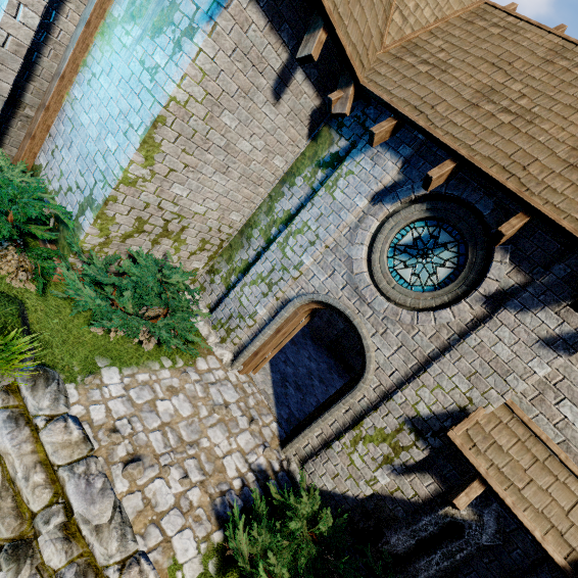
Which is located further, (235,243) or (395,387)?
(235,243)

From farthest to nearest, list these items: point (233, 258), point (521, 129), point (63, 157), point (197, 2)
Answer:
point (233, 258) > point (63, 157) > point (521, 129) > point (197, 2)

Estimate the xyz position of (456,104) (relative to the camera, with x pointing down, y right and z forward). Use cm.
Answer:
(-309, 282, 561)

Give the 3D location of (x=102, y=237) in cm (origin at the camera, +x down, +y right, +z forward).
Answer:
(-91, -332, 588)

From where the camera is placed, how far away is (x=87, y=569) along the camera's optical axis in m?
3.63

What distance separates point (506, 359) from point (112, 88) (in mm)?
7602

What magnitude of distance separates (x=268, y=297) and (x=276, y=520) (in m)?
3.96

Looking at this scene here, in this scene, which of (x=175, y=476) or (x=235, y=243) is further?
(x=235, y=243)

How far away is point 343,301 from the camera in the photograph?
621 centimetres

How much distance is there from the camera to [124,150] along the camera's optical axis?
5285 mm

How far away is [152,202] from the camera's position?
19.6 ft

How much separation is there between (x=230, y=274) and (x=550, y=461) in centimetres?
667

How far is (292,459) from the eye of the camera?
6271 millimetres

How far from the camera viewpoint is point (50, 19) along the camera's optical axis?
5.81 m

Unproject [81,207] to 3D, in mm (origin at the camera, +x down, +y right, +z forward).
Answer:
(-1399, -3620, 5768)

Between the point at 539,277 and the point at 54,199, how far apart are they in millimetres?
8333

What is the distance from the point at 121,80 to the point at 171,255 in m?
3.06

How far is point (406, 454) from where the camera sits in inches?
206

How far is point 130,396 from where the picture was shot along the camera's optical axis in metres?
5.29

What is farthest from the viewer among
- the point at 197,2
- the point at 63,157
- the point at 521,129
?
the point at 63,157

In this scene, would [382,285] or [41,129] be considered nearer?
[382,285]

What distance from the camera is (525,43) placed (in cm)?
629

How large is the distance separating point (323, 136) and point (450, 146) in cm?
276
